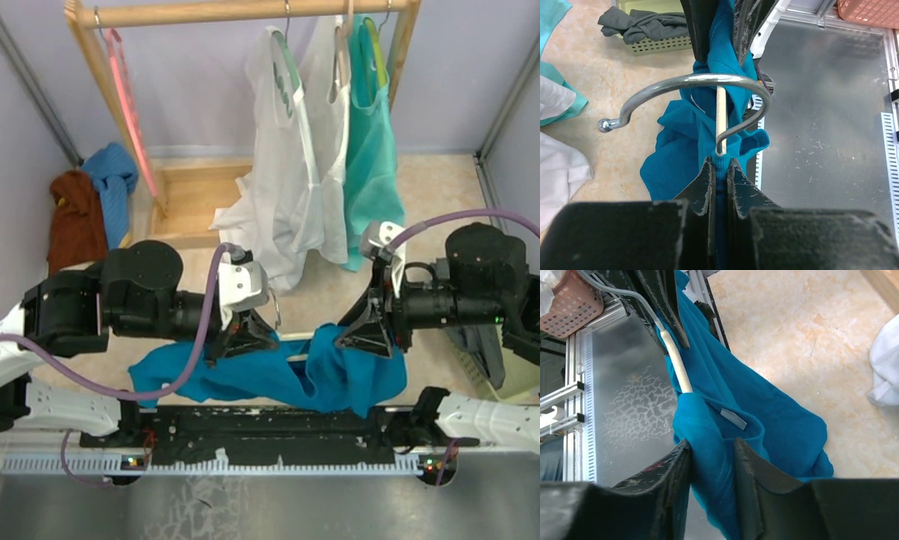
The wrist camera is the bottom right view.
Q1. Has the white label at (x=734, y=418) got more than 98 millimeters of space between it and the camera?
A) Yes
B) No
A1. A

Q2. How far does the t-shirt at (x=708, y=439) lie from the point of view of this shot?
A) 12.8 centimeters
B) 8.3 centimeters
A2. A

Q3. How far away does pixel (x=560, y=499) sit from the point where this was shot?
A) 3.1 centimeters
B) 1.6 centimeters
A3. A

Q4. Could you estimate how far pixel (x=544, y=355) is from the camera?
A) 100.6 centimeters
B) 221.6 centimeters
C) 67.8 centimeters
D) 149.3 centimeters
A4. B

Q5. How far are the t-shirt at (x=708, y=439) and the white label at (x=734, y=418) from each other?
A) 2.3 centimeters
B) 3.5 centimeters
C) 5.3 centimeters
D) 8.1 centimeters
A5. C

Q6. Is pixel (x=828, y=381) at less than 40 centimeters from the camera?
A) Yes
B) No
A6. B

